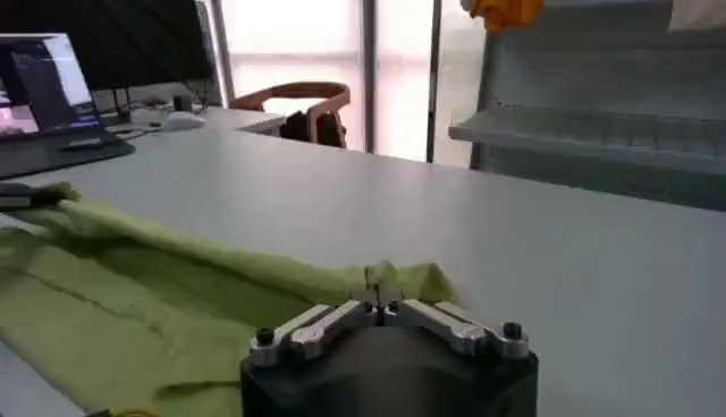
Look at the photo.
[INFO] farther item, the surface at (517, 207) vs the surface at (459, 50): The surface at (459, 50)
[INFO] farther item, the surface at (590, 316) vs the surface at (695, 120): The surface at (695, 120)
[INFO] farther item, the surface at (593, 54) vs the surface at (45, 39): The surface at (593, 54)
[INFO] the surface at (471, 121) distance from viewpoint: 120.1 cm
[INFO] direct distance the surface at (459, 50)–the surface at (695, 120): 82.9 cm
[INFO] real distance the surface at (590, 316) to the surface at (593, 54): 119.9 cm
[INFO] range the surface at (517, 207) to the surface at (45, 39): 108.0 cm
